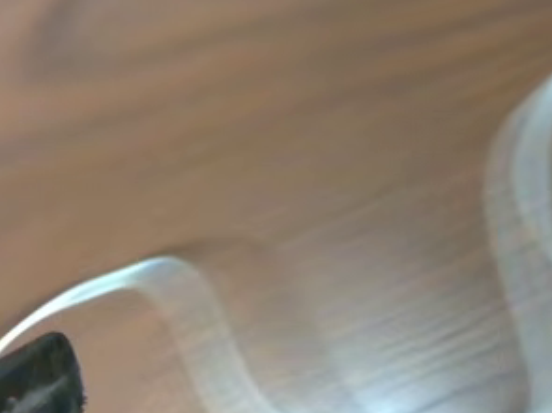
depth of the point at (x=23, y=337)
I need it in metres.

0.311 metres, roughly.

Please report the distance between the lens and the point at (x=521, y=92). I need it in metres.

Around 0.220 metres.

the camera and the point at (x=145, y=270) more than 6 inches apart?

Yes

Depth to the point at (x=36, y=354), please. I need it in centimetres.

9.2 centimetres or so.

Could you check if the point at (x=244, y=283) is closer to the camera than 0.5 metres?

Yes

